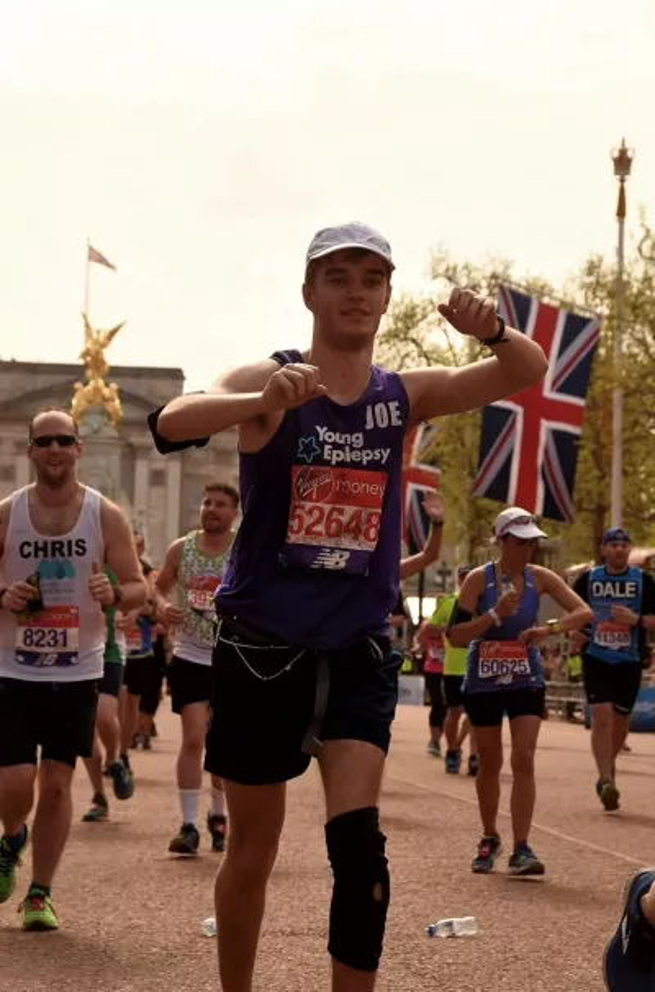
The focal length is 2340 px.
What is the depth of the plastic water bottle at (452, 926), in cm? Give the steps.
Edge pixels: (426, 930), (478, 926)
Actual size ≈ 20.3 cm
Size in the image = √((478 - 426)² + (930 - 926)²) = 52 px
Distance = focal length · actual size / size in the image = 2340 · 20.3 / 52 = 913.5 cm
